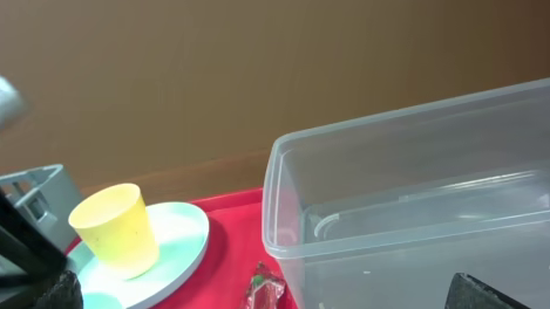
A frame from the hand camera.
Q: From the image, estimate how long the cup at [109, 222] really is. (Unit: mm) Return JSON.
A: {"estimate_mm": 97}
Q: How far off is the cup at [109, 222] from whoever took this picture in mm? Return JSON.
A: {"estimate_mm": 367}
